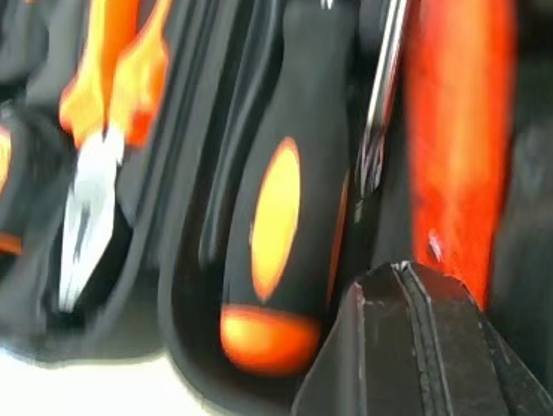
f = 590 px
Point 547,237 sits 0.087 metres from the camera.
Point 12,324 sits 0.153 metres from the camera.
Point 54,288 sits 0.146 metres from the camera.
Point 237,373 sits 0.105 metres from the camera.
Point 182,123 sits 0.134 metres from the camera.
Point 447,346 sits 0.066 metres from the camera.
